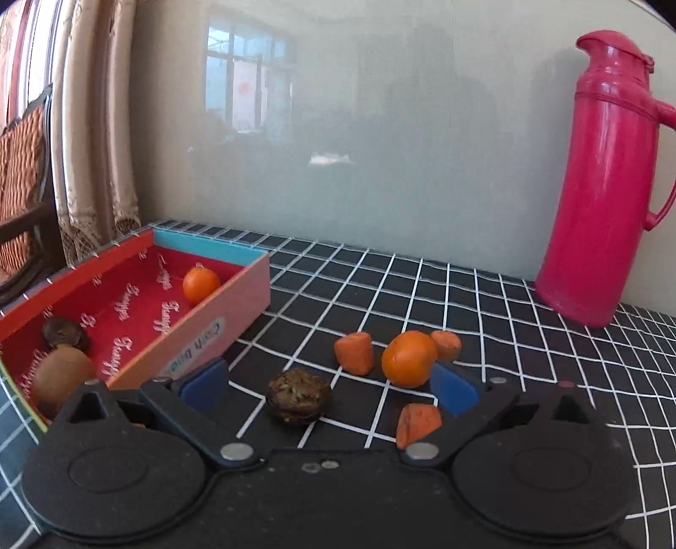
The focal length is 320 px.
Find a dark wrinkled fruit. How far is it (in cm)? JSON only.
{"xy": [299, 395], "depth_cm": 17.7}
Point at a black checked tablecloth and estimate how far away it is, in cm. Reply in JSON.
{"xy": [486, 321], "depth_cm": 29.3}
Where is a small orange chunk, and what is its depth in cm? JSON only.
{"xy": [418, 424], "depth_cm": 15.9}
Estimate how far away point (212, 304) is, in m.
0.205
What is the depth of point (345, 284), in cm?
34.7
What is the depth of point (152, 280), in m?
0.321
